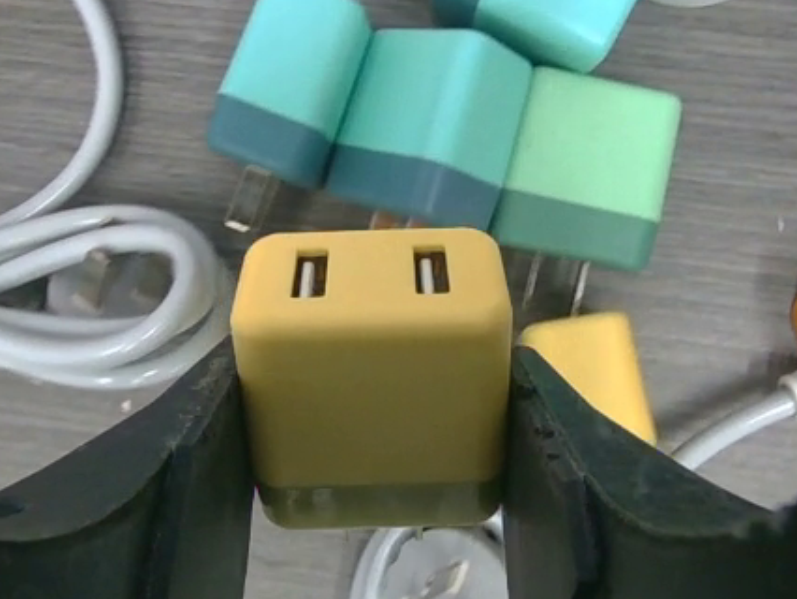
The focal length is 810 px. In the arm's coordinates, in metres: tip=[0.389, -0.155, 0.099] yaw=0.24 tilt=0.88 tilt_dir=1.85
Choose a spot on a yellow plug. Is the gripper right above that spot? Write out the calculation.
Yellow plug: at (373, 315)
Going straight down, the gripper lands at: (373, 362)
Offset right in the picture ≈ 0.002 m
Offset up in the picture ≈ 0.011 m
Picture right, in the arm's axes = (cos(yaw), sin(yaw)) = (cos(0.24), sin(0.24)) = (0.971, 0.238)
Picture up, in the arm's axes = (-sin(yaw), cos(yaw)) = (-0.238, 0.971)
Move = offset right · picture right + offset up · picture up = 0.002 · (0.971, 0.238) + 0.011 · (-0.238, 0.971) = (-0.001, 0.011) m
New position = tip + move = (0.389, -0.155) + (-0.001, 0.011) = (0.388, -0.144) m
Distance to move = √((-0.001)² + 0.011²) = 0.011 m
Lined up (within 0.02 m)? 0.011 < 0.02, so yes
